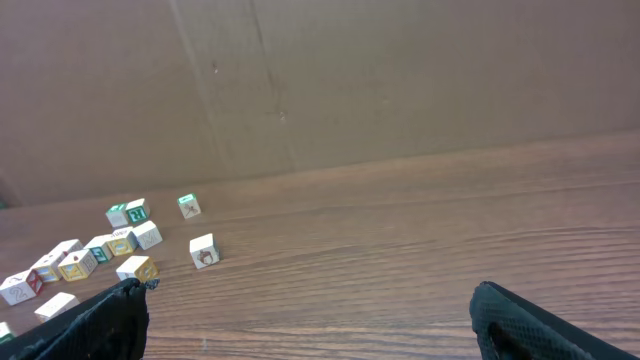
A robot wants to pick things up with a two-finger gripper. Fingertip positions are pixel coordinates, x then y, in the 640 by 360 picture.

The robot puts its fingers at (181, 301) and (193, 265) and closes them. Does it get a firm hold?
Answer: No

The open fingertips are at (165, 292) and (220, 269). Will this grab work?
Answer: No

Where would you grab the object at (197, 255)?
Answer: [[180, 266], [233, 246]]

